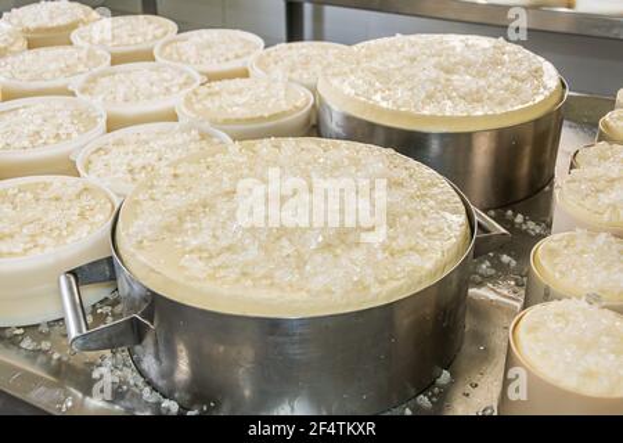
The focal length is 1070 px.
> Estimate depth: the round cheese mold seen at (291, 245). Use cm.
It's about 104.0 cm away.
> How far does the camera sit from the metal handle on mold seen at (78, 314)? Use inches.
40.9 in from the camera.
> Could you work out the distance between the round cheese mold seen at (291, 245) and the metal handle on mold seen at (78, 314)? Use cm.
About 21.7 cm apart.
